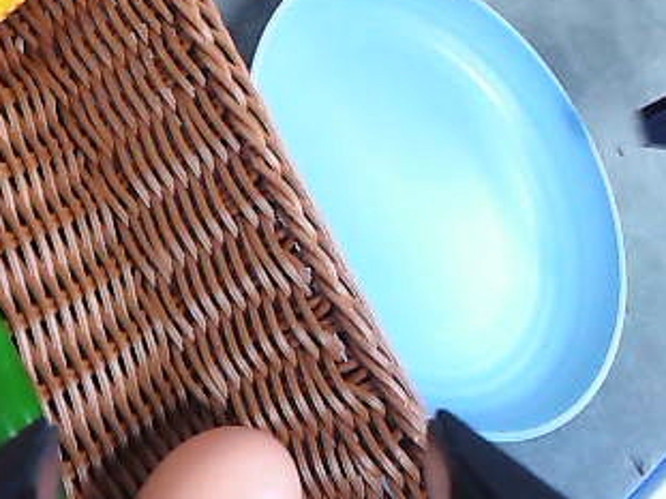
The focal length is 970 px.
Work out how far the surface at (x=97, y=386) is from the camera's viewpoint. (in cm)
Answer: 29.3
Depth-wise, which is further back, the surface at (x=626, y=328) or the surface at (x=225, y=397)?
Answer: surface at (x=626, y=328)
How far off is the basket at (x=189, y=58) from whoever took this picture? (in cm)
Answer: 29.1
